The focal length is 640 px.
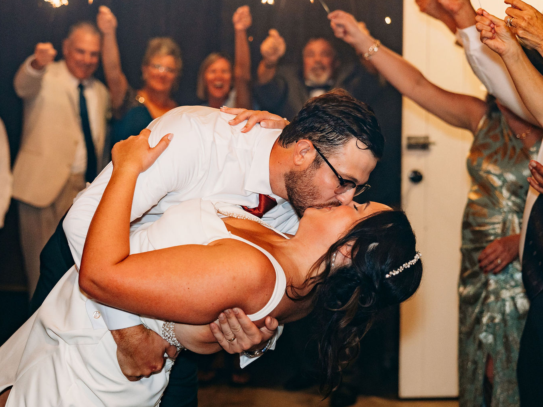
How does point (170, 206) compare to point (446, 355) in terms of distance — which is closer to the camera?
point (170, 206)

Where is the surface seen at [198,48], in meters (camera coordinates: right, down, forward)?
(-0.38, -0.81, 3.29)

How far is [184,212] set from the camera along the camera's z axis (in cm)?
148

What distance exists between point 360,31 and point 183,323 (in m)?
1.88

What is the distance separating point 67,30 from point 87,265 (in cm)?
225

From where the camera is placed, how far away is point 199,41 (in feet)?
10.8

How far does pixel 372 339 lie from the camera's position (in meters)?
3.45

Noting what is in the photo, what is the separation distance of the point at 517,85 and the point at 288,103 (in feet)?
5.34

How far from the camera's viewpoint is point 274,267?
142cm

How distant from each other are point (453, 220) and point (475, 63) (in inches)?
51.9

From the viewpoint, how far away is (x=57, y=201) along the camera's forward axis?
3244 millimetres

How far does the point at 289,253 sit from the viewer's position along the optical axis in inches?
59.8

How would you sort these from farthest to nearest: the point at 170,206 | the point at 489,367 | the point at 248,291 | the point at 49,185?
the point at 49,185 > the point at 489,367 > the point at 170,206 > the point at 248,291

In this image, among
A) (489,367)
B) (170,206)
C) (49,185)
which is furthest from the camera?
(49,185)

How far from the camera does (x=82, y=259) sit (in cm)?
133

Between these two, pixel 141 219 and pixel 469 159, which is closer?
pixel 141 219

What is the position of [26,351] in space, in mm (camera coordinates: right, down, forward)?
(-610, 369, 1550)

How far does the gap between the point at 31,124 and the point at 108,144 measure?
0.41 m

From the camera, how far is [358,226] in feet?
5.10

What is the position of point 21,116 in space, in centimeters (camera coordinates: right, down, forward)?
(-130, -45, 320)

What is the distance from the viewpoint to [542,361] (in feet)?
7.62

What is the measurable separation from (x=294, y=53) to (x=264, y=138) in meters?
1.62

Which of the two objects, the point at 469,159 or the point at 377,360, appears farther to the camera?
the point at 377,360
